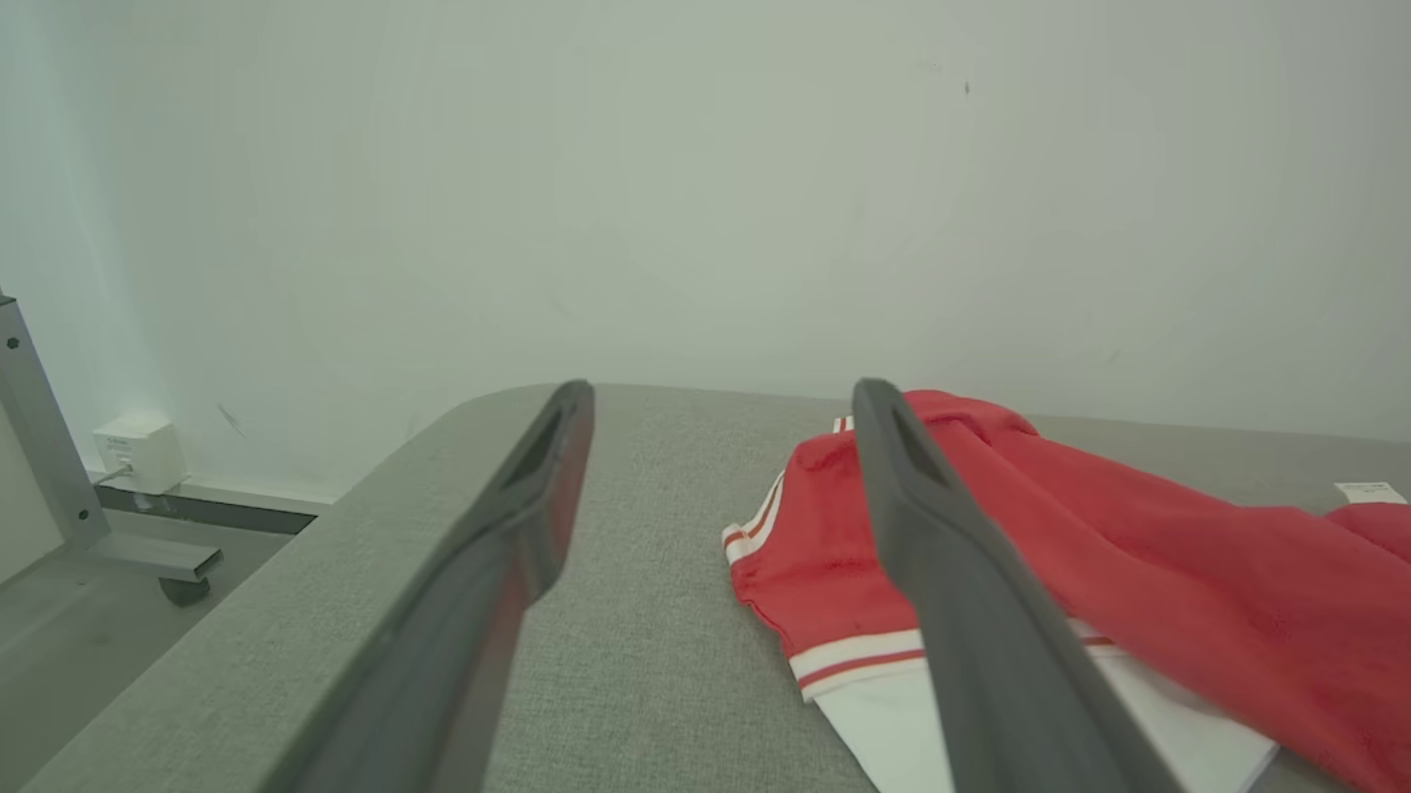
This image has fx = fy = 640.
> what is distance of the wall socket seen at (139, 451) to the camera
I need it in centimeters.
The distance from the camera to the wall socket seen at (139, 451) is 80.2 centimeters.
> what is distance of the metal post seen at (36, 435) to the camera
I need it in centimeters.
The distance from the camera to the metal post seen at (36, 435) is 66.7 centimeters.
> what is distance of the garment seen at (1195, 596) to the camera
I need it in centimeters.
The distance from the camera to the garment seen at (1195, 596) is 25.7 centimeters.
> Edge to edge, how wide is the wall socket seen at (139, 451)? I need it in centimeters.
The wall socket seen at (139, 451) has a width of 10.1 centimeters.
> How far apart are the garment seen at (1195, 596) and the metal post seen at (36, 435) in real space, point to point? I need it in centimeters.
Taking depth into account, the garment seen at (1195, 596) and the metal post seen at (36, 435) are 102.7 centimeters apart.
